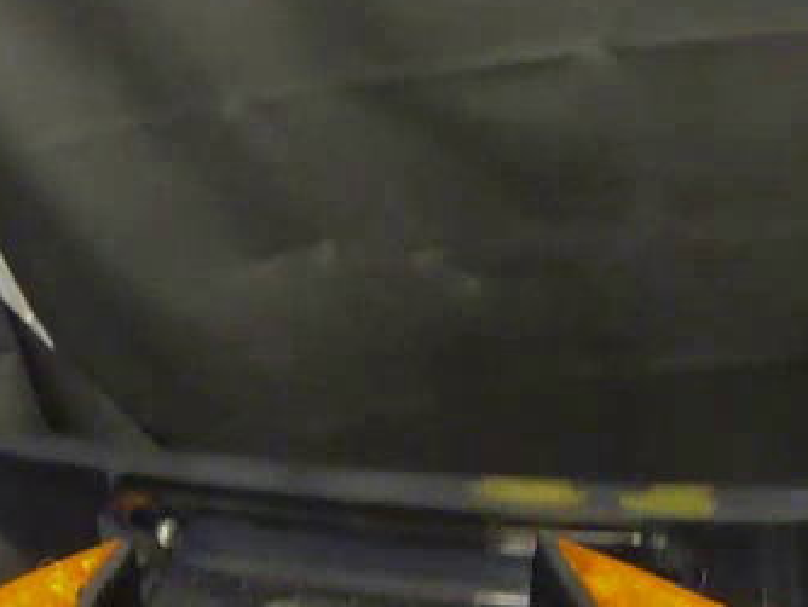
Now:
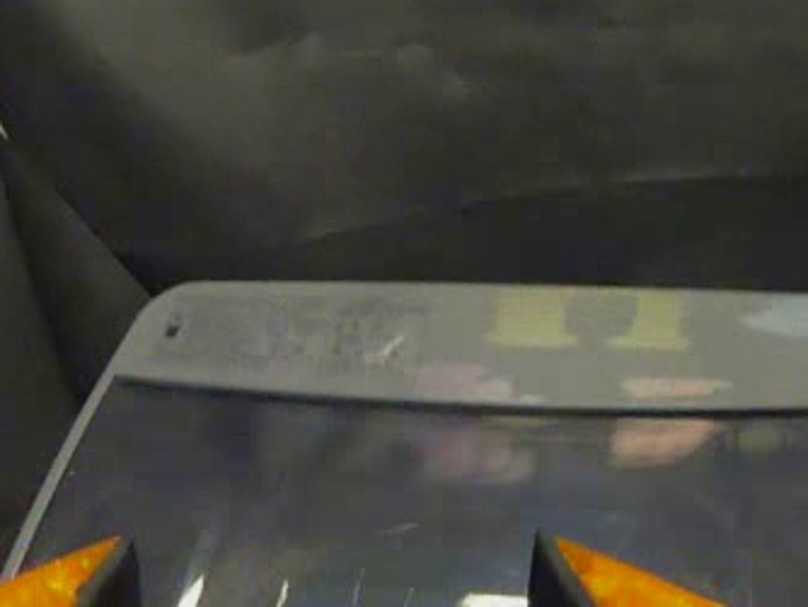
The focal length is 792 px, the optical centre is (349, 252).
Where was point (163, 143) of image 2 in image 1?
[188, 336]
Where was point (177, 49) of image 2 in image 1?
[197, 252]
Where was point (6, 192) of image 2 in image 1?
[35, 387]
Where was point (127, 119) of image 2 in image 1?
[152, 314]
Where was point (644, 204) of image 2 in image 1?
[663, 389]
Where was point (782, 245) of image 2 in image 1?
[802, 420]
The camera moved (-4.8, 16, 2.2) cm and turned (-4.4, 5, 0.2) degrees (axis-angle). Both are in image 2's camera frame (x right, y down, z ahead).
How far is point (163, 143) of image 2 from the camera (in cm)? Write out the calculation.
Match in image 1: (188, 336)
Lens distortion: too large to triangulate
Depth by eye ≈ 75.3 cm
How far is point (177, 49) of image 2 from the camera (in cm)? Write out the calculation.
Match in image 1: (197, 252)
Lens distortion: too large to triangulate
Depth by eye ≈ 69.9 cm
